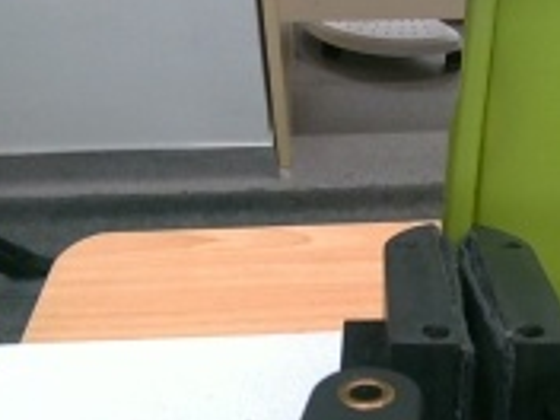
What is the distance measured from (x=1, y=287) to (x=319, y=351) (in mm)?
1179

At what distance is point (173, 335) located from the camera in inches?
12.77

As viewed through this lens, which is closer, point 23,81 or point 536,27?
point 536,27

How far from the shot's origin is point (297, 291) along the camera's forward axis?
34.0 centimetres

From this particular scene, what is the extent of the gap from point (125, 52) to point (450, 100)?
79.0 cm

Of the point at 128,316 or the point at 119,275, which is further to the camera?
the point at 119,275

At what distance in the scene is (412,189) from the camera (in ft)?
4.620

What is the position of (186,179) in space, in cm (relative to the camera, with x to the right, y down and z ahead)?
(-18.6, -6.1, 147.2)

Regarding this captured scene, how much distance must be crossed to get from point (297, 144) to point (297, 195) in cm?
19.2

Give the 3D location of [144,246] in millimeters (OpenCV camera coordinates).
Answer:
(-69, 20, 377)

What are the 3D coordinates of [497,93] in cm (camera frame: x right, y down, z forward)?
(4.9, -2.6, 15.0)

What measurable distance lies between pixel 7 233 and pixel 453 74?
1.122 meters

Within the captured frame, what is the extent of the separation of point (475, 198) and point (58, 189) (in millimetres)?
1420

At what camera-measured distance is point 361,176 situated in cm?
145.5

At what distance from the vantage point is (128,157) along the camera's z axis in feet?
4.829

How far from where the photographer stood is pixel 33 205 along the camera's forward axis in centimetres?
147.9

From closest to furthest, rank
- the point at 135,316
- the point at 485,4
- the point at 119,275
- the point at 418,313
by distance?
the point at 418,313
the point at 485,4
the point at 135,316
the point at 119,275

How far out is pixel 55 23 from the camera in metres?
1.302

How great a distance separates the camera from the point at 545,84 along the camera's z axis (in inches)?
5.86

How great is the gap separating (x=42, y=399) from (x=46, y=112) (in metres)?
1.220

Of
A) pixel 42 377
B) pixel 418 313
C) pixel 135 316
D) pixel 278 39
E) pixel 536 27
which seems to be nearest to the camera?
pixel 418 313

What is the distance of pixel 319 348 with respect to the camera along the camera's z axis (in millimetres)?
286

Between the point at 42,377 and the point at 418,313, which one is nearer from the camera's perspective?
the point at 418,313
